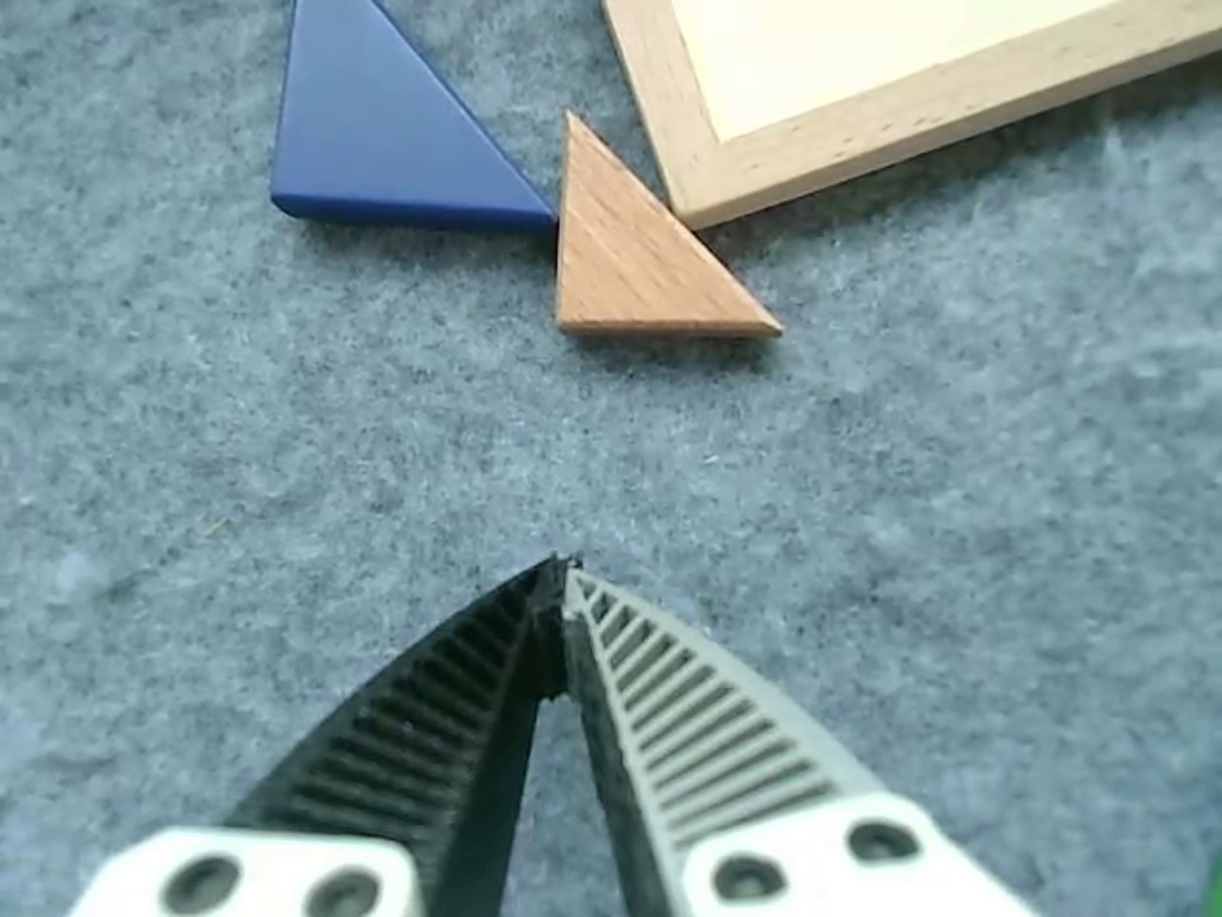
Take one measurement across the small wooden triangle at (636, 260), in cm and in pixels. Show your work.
Physical size ≈ 2.4 cm
Endpoints: (566, 330), (677, 220)
Apparent size = √((677 - 566)² + (330 - 220)²) = 156 px
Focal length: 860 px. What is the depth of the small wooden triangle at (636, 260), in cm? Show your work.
Distance = focal length · physical size / apparent size = 860 · 2.4 / 156 = 13.2 cm
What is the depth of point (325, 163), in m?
0.138
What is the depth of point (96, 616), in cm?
14.6
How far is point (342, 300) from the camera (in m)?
0.145
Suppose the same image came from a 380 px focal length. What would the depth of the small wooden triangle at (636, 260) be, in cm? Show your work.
Distance = focal length · physical size / apparent size = 380 · 2.4 / 156 = 5.8 cm
